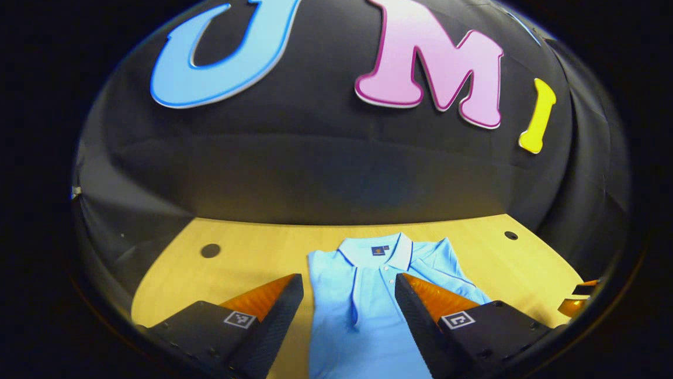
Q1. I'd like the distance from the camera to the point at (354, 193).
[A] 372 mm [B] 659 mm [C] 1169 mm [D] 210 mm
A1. A

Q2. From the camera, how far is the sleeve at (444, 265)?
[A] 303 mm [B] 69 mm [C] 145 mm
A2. A

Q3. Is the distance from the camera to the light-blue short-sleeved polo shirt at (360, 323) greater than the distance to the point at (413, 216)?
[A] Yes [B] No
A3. B

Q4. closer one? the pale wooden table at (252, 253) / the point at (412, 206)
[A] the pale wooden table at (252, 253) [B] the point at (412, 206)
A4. A

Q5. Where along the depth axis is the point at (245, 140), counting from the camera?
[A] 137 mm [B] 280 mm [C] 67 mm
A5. B

